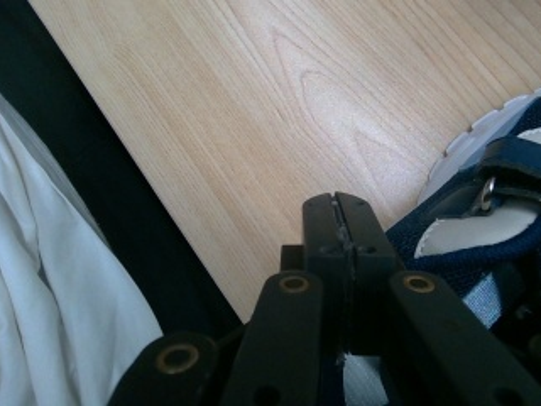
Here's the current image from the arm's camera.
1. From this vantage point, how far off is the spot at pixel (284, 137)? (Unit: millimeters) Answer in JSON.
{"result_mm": 190}
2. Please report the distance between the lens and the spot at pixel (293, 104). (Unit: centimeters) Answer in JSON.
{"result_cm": 19.1}
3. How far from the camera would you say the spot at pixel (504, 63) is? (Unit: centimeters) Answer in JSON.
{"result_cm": 18.0}
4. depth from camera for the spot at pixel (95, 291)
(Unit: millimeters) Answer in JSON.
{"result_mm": 259}
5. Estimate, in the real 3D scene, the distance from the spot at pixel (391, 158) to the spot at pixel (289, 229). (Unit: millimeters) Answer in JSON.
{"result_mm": 62}
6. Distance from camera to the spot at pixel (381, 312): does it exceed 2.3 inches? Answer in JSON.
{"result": true}
